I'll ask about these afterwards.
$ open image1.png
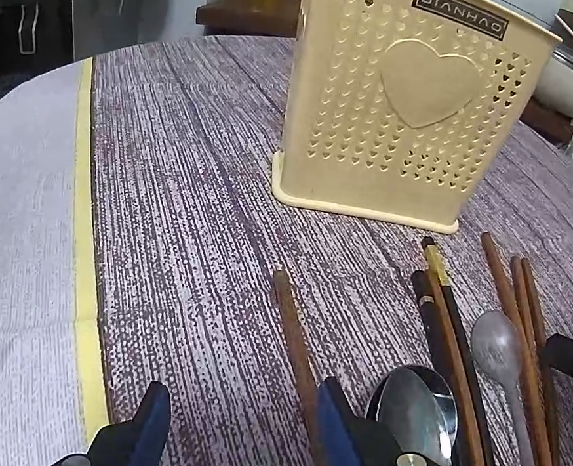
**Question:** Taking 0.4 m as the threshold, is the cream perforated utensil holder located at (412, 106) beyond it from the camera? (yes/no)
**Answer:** No.

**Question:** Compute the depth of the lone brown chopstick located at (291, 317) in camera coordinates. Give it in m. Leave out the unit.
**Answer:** 0.185

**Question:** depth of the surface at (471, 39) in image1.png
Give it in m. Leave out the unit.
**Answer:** 0.173

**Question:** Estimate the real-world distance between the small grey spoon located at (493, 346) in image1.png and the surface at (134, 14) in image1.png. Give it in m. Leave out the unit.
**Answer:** 0.901

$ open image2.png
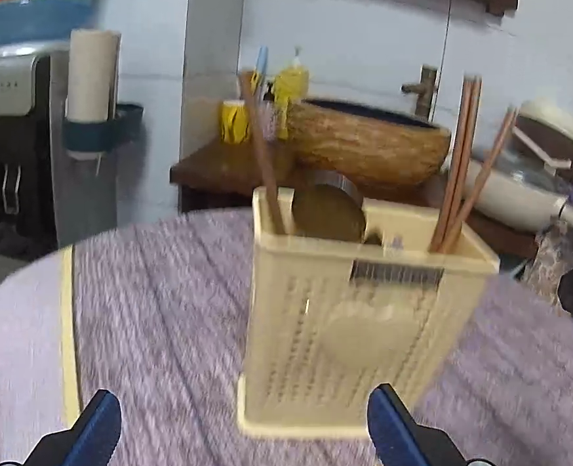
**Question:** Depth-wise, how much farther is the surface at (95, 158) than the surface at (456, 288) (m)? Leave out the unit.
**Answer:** 0.448

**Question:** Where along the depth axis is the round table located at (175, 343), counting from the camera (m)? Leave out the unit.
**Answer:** 0.330

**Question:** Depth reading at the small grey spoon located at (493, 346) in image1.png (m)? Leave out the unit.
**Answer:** 0.185

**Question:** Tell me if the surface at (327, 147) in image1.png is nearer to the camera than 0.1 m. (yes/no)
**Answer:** No.

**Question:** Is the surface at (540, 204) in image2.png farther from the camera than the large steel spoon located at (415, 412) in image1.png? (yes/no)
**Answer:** Yes.

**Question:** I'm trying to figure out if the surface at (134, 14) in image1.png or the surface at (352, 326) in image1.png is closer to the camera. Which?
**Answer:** surface at (352, 326) in image1.png

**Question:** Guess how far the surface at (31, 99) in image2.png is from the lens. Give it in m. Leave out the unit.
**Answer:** 0.544

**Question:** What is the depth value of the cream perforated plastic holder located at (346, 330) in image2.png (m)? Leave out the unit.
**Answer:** 0.216

